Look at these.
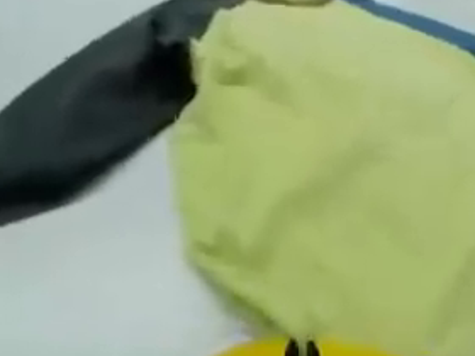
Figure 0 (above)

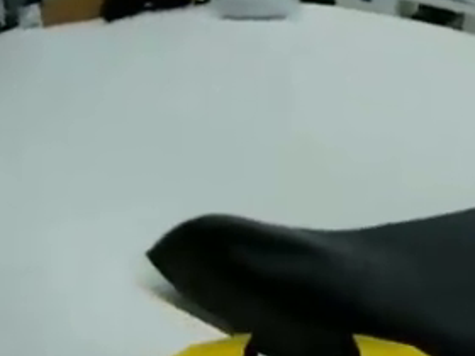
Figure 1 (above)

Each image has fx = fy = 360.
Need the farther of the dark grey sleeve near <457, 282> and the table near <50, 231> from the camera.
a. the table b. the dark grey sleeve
a

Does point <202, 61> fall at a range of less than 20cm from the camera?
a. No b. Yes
a

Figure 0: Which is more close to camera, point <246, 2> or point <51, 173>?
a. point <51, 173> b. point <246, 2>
a

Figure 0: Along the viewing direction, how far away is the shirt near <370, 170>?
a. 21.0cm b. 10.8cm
a

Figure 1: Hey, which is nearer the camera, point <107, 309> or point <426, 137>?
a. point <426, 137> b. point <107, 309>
b

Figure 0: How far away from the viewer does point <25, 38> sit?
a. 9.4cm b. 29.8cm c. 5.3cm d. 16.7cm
b

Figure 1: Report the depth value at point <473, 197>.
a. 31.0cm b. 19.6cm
b

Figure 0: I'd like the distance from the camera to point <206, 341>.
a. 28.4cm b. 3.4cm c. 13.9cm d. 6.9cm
c

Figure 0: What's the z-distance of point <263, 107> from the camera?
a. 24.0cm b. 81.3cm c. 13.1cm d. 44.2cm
a

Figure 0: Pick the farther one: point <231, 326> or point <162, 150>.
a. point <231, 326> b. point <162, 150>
b

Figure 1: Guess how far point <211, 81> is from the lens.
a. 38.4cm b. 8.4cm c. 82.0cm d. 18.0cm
a

